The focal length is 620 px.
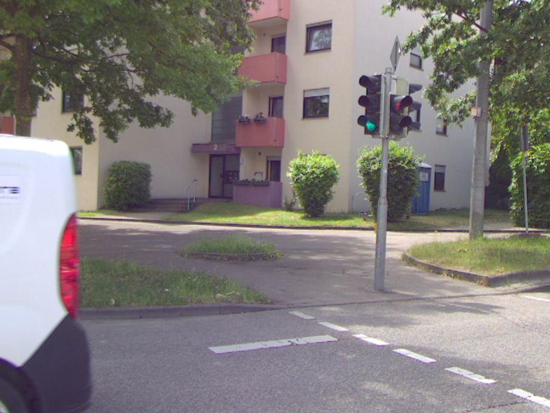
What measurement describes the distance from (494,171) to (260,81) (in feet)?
45.2

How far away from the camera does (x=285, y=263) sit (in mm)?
11664

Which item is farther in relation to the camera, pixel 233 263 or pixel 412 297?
pixel 233 263

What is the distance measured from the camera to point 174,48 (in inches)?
343

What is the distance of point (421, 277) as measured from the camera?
34.8ft

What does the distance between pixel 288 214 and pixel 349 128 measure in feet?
15.9

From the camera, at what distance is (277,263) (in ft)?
38.7

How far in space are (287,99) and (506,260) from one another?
1748cm

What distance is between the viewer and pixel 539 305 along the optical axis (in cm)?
861

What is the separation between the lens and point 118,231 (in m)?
3.44

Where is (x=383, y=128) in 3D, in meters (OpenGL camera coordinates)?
(1.66, 1.15, -9.48)

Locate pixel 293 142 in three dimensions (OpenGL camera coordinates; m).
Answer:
(0.81, 2.71, -26.98)

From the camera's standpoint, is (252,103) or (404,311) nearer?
(404,311)

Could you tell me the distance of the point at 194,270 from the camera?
3.68m

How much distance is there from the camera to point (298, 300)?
852 centimetres

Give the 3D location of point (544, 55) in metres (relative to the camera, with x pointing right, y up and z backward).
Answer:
(5.08, 2.75, -11.72)

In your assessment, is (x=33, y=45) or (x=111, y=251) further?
(x=33, y=45)

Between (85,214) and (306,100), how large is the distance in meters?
25.4

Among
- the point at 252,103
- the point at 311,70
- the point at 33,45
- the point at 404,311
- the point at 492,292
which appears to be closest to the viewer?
the point at 404,311

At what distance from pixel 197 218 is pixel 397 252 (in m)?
10.2

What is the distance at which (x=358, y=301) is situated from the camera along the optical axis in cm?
854

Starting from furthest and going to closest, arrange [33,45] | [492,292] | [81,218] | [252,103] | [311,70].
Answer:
[252,103]
[311,70]
[33,45]
[492,292]
[81,218]

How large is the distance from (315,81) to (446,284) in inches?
687
